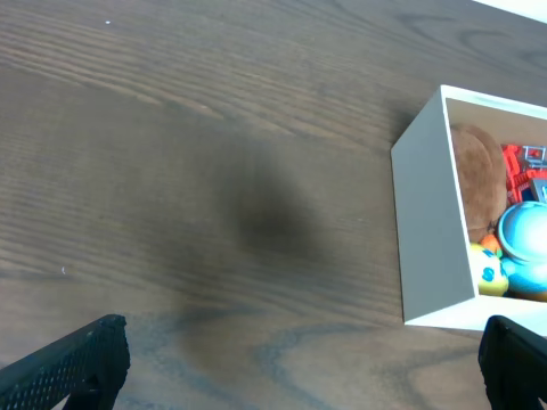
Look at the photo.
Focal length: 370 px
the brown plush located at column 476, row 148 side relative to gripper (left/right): right
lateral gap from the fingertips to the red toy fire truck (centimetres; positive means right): 21.6
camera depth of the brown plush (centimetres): 31.0
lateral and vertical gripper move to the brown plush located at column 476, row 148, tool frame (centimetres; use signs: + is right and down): [14.9, 2.1]
